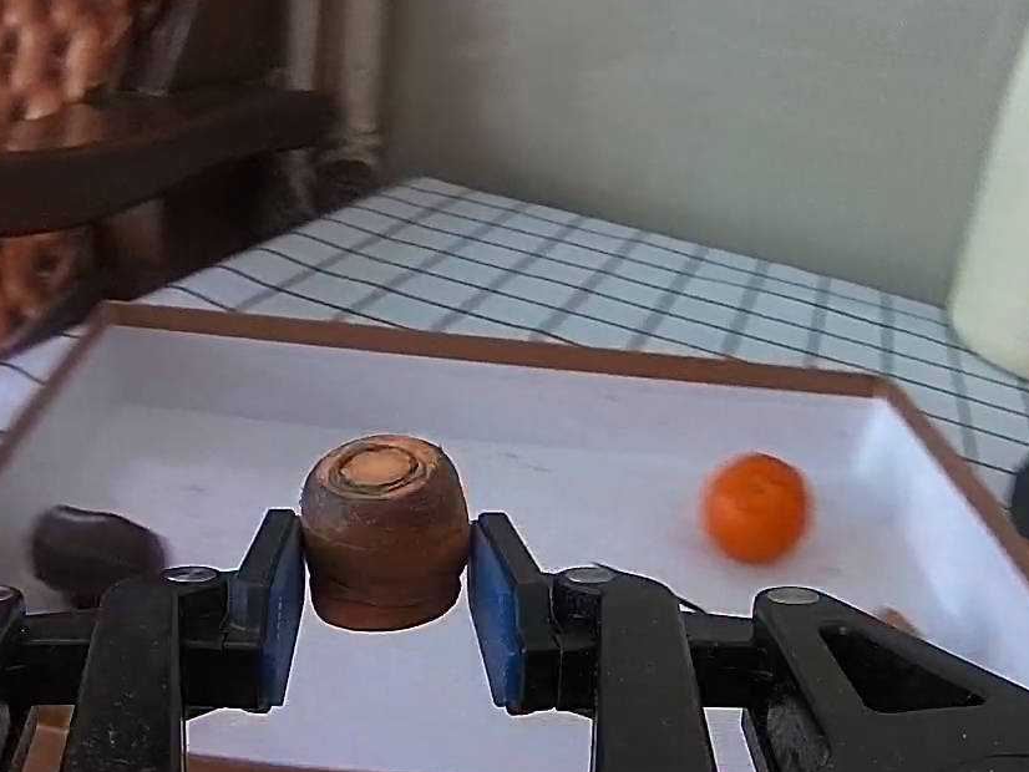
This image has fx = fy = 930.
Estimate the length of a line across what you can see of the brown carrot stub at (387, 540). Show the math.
Physical span ≈ 3.1 cm
Edges: (372, 434), (400, 630)
Span in the image = √((400 − 372)² + (630 − 434)²) = 198 px
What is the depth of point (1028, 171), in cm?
45.4
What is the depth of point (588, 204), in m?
0.731
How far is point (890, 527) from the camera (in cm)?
32.7
